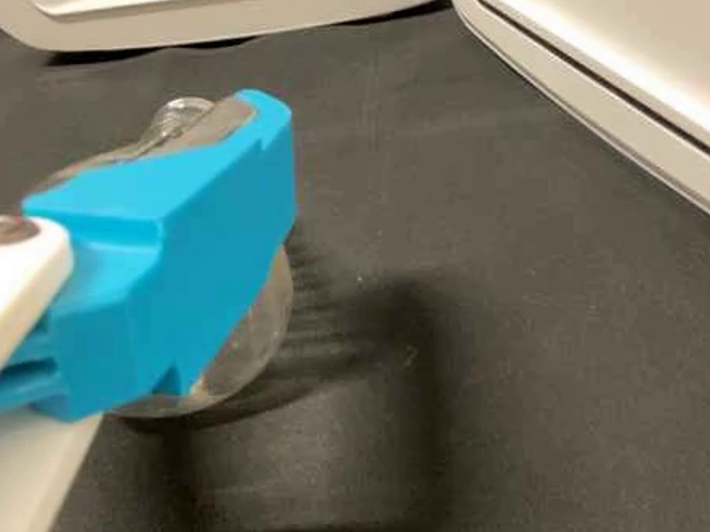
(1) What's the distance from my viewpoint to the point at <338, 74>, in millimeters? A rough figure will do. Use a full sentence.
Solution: Measured from the camera, the point at <338, 74> is 357 mm away.
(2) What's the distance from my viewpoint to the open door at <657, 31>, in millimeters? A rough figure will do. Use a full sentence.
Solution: Measured from the camera, the open door at <657, 31> is 235 mm away.
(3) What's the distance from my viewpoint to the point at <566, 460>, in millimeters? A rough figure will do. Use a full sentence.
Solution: Measured from the camera, the point at <566, 460> is 191 mm away.
